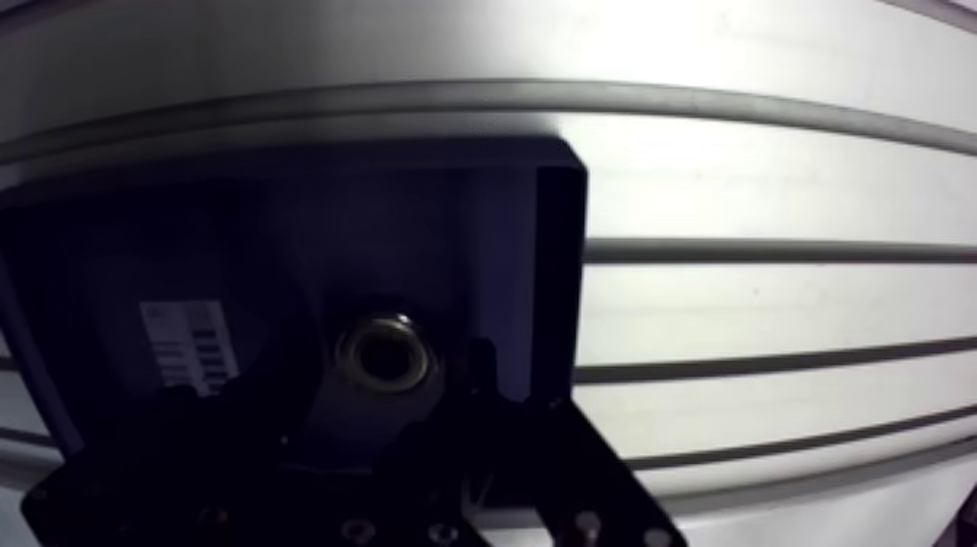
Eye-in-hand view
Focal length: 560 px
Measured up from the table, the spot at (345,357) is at two centimetres.
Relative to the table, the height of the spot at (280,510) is ten centimetres.
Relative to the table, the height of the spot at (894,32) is zero centimetres.
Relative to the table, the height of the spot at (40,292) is two centimetres.
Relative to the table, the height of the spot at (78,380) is two centimetres.
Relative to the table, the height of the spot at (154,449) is eight centimetres.
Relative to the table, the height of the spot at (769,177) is zero centimetres.
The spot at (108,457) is nine centimetres above the table.
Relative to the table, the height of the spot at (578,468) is nine centimetres.
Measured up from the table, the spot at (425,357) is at two centimetres.
